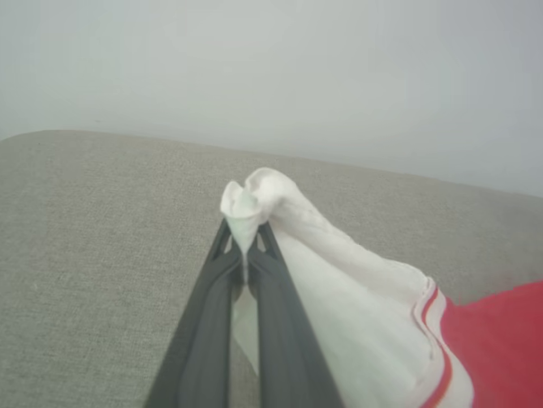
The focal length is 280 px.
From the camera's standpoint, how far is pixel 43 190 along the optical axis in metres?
0.28

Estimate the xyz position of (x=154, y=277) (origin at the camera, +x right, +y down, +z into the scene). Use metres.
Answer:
(-0.095, 0.059, 0.223)

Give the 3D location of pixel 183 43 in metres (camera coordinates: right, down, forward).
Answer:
(-0.156, -0.284, 0.476)

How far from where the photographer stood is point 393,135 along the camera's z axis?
59.3cm

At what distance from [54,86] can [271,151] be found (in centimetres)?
46.0

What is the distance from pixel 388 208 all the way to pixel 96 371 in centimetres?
32.9

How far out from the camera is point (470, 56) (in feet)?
1.62

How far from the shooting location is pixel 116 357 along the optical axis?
17.5cm

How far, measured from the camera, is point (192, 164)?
367mm

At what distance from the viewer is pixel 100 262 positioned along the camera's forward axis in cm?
22.5

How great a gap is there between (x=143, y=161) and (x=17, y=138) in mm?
208

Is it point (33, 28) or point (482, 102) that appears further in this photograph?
point (482, 102)

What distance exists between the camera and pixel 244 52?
0.48 m

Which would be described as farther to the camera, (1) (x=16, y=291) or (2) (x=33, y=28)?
(2) (x=33, y=28)

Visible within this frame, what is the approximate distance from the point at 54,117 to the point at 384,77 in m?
0.68

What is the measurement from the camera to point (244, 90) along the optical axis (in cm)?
52.8

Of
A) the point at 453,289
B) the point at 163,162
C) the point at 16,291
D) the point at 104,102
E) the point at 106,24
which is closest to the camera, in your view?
the point at 16,291
